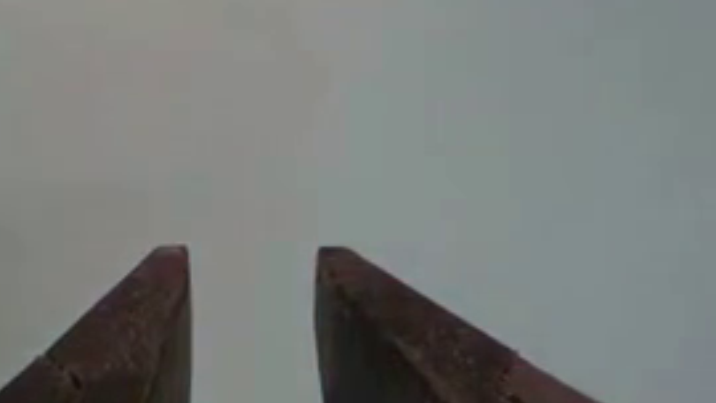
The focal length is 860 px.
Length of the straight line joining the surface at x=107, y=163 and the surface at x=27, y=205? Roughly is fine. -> 3 cm.
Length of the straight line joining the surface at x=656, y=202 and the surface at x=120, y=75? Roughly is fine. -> 20 cm.
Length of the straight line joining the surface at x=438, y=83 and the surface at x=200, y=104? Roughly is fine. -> 9 cm.
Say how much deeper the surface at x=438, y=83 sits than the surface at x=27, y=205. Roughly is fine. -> 6 cm.
